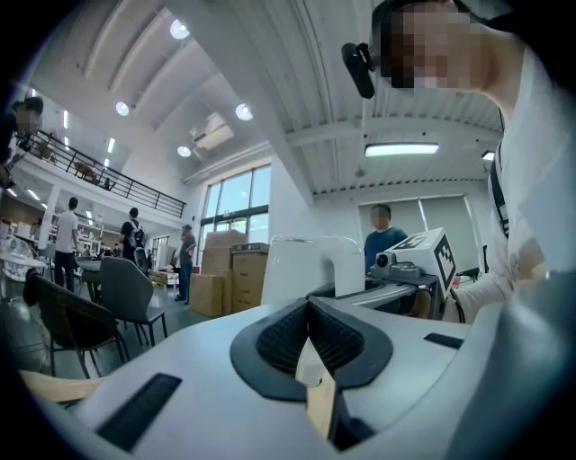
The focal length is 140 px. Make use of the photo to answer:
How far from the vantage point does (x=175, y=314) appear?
1604mm

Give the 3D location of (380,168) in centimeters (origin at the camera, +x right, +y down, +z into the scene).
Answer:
(194.3, -133.7, 248.7)

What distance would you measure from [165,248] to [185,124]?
193.35 inches

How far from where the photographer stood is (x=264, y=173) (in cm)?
469.5

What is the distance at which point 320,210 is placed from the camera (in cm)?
360.7

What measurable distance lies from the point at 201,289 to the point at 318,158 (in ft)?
10.362

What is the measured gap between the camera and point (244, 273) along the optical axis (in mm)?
2279

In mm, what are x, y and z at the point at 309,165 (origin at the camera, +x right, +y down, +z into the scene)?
(368, -1277, 2534)

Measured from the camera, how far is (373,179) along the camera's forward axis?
9.467 feet

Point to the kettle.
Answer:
(301, 265)

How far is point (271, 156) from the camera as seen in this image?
14.801 feet

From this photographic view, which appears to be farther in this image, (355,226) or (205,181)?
(205,181)

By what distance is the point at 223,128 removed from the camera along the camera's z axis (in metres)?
3.693

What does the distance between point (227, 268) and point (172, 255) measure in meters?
4.422

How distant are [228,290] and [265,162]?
4.387 m

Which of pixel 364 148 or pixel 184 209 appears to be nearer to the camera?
pixel 364 148

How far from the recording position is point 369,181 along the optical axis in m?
3.010

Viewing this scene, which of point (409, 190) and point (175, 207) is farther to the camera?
point (175, 207)
